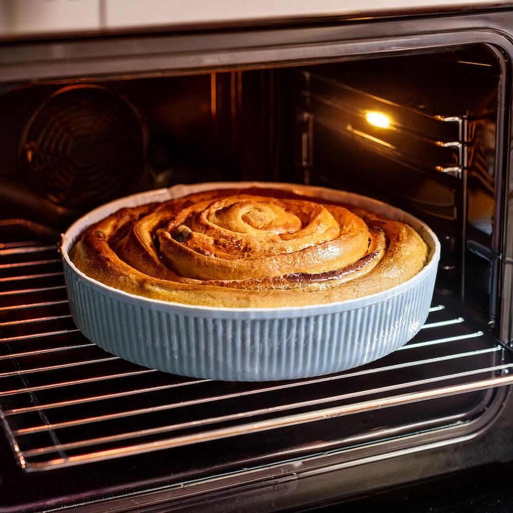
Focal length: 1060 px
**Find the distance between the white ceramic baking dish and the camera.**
Roughly 86.8 centimetres.

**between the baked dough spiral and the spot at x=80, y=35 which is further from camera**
The baked dough spiral.

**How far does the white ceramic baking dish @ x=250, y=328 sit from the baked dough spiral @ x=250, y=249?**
Roughly 9.8 centimetres.

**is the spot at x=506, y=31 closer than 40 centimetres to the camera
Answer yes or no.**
No.

